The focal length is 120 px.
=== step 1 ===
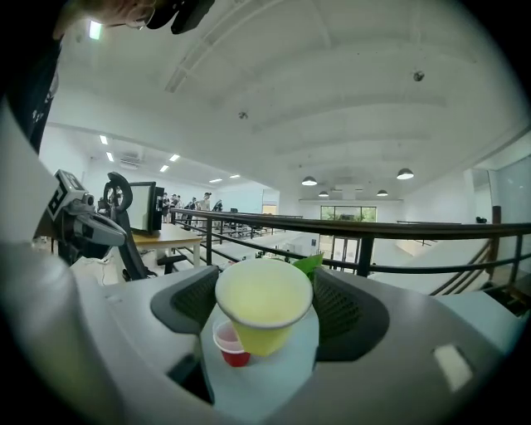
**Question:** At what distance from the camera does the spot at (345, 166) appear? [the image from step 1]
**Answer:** Estimated at 16.2 feet.

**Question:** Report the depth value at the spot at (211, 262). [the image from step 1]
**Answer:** Estimated at 4.3 feet.

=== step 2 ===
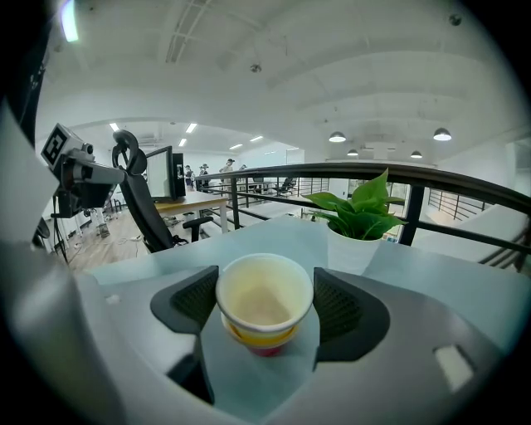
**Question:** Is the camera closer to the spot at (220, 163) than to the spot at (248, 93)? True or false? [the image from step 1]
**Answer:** false

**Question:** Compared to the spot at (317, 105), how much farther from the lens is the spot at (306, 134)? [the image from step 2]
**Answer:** Roughly 4.5 feet farther from the camera.

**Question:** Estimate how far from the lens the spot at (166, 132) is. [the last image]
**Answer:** Estimated at 15.2 feet.

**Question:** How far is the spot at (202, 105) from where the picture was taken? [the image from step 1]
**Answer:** Roughly 7.7 feet from the viewpoint.

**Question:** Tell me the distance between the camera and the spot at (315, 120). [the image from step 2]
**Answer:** It's roughly 14.4 feet from the lens.

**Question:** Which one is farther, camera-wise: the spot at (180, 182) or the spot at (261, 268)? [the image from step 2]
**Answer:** Looks like the spot at (180, 182).

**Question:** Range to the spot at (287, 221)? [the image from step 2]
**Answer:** The spot at (287, 221) sits about 1.8 feet away.

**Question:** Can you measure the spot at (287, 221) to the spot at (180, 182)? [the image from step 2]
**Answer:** Around 4.1 feet, point to point.

